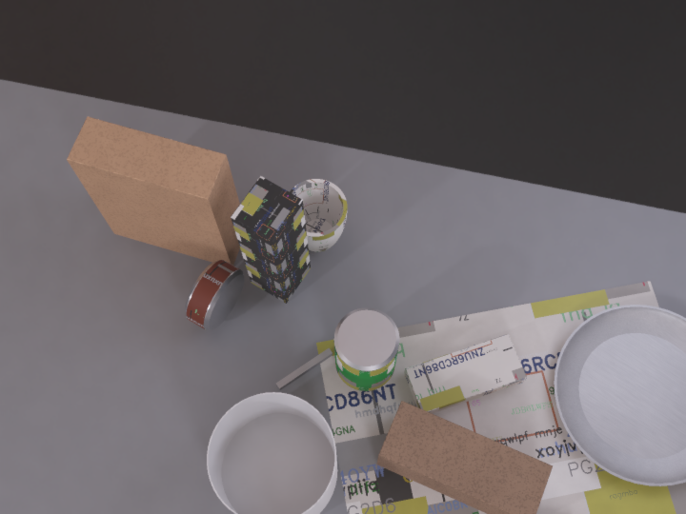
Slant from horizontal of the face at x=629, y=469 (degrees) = 22
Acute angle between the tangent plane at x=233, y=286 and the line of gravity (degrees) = 1
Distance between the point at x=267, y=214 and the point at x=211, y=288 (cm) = 15.1
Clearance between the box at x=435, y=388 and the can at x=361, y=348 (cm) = 1.3
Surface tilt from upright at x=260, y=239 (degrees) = 1
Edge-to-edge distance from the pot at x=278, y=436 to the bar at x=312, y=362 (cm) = 2.7
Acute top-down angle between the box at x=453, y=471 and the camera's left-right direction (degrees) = 24
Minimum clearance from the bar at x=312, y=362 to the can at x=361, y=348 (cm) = 0.5
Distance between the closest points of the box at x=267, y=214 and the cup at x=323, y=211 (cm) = 0.6
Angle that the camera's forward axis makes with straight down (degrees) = 21
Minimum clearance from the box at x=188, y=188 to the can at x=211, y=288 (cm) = 0.9
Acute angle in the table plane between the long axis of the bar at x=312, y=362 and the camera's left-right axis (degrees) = 35
